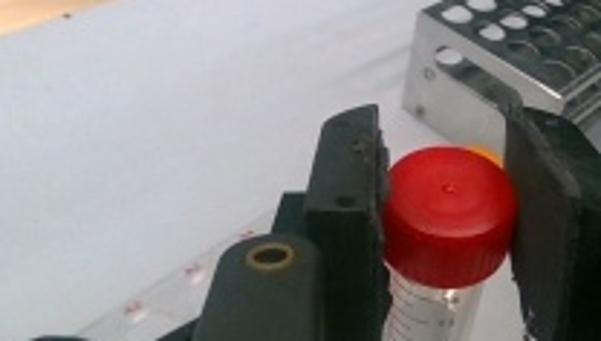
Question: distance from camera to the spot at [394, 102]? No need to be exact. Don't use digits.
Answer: Forty-two centimetres.

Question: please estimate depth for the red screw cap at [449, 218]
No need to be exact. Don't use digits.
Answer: Nine centimetres.

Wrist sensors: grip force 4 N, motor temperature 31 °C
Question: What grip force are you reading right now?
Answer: 4 N

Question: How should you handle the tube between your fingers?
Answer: Keep it upright and grip it gently but firmly, so it neither slips nor gets squashed.

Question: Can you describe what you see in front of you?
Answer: My dark gripper fingers are around a clear, marked tube with a red cap, with a metal rack full of round holes behind it on a pale surface.

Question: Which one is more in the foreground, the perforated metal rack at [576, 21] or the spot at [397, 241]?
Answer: The spot at [397, 241].

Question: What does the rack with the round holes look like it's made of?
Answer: It looks like it's made of shiny metal, perhaps stainless steel.

